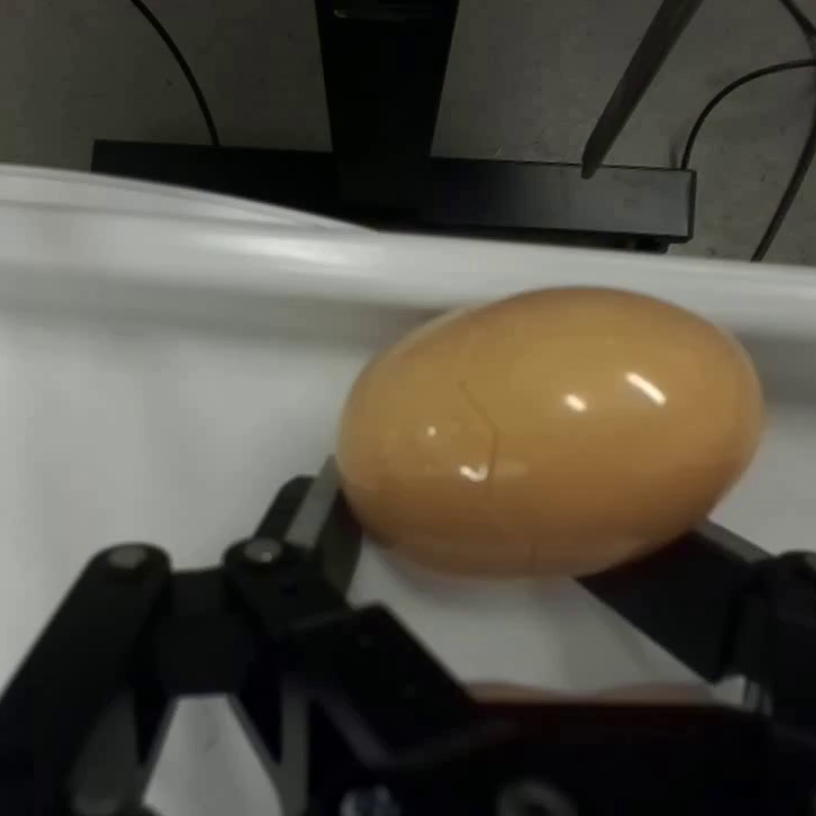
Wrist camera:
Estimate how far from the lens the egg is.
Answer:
11.9 cm.
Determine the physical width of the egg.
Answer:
4.6 cm.
